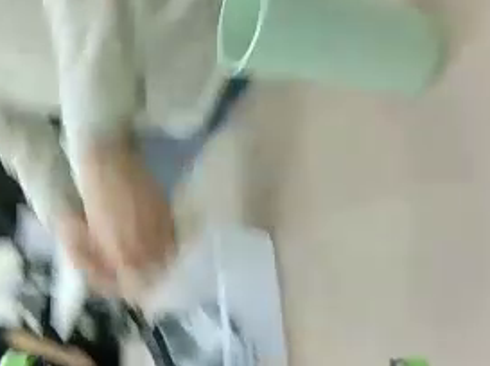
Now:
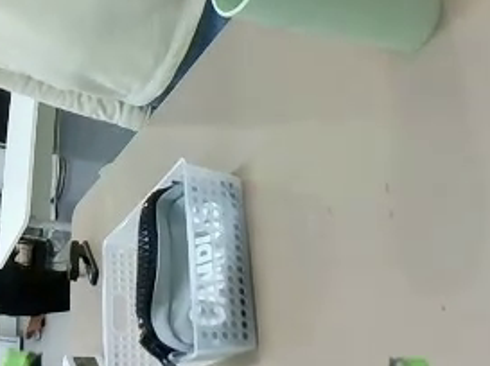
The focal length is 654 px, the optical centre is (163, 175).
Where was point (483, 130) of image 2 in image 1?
[487, 168]
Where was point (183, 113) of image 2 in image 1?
[218, 172]
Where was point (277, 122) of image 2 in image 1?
[301, 175]
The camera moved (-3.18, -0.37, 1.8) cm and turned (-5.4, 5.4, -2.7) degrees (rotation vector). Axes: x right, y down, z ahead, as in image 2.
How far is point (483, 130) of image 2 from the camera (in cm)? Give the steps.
Same point in image 1: (487, 168)
Lens distortion: too large to triangulate
Estimated depth ≈ 37.7 cm
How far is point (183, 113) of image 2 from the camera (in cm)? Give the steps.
Same point in image 1: (218, 172)
Lens distortion: small
Without the rotation = (218, 172) rotated by (5.4, -5.4, 2.7) degrees = (158, 111)
Parallax in x = 158 - 183 = -25 px
Pixels from centre = 158 - 163 = -5 px
Depth = (focal length * move right - pixels from centre * move ahead) / parallax = (654 * (-3.18) - (-5) * 1.8) / (-25) = (-2079.72 - (-9)) / (-25) = -2070.72 / (-25) = 82.8 cm
